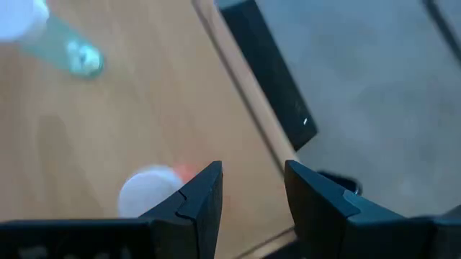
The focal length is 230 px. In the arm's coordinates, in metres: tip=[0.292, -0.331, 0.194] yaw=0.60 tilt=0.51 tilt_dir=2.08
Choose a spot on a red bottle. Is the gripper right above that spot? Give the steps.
Red bottle: pixel (148, 190)
Going straight down, the gripper lands at: (246, 168)
Offset right in the picture ≈ -0.047 m
Offset up in the picture ≈ -0.008 m
Picture right, in the arm's axes = (cos(yaw), sin(yaw)) = (cos(0.60), sin(0.60)) = (0.825, 0.565)
Picture up, in the arm's axes = (-sin(yaw), cos(yaw)) = (-0.565, 0.825)
Move = offset right × picture right + offset up × picture up = -0.047 × (0.825, 0.565) + (-0.008) × (-0.565, 0.825) = (-0.034, -0.033) m
New position = tip + move = (0.292, -0.331) + (-0.034, -0.033) = (0.258, -0.364) m
Distance to move = √((-0.034)² + (-0.033)²) = 0.047 m
Lined up (within 0.02 m)? 0.047 ≥ 0.02, so no
